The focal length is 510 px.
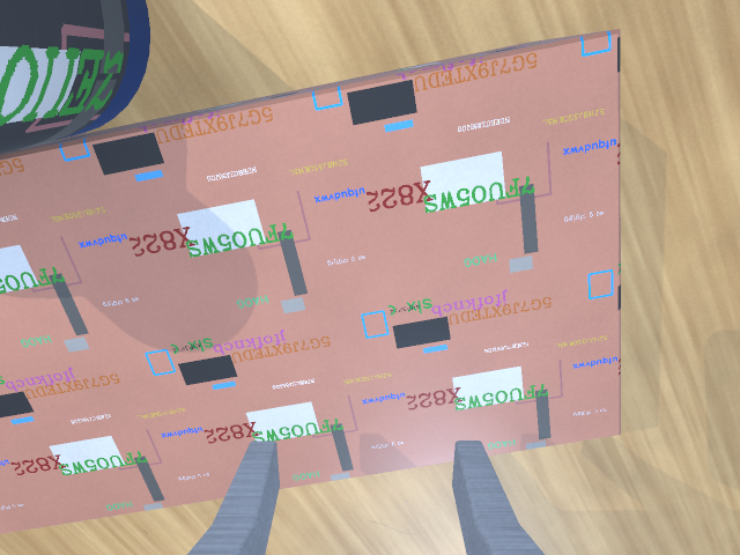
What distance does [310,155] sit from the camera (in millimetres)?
107

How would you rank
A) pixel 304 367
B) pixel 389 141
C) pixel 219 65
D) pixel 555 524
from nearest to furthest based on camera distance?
pixel 389 141, pixel 304 367, pixel 219 65, pixel 555 524

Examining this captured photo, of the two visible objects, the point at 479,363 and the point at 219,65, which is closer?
the point at 479,363

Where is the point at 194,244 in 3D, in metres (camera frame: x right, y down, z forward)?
(-0.039, -0.007, 0.114)

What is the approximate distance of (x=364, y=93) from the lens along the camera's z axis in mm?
102

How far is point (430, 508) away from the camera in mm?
227

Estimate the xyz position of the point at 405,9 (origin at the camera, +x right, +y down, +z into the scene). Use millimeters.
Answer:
(10, -80, 152)

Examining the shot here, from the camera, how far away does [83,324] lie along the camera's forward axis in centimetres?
12.1

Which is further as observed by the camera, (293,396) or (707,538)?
(707,538)

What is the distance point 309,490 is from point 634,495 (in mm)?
144

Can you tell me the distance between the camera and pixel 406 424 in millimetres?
133

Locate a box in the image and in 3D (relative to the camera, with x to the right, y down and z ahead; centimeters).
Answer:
(313,283), at (-1.3, 0.1, 11.8)

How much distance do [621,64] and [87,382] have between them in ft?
0.583

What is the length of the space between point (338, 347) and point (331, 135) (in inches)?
1.97

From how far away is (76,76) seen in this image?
0.120m

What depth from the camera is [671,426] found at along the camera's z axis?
0.212 meters

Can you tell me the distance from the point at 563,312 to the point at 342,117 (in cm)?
6.8

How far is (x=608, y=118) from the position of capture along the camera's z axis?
105 millimetres
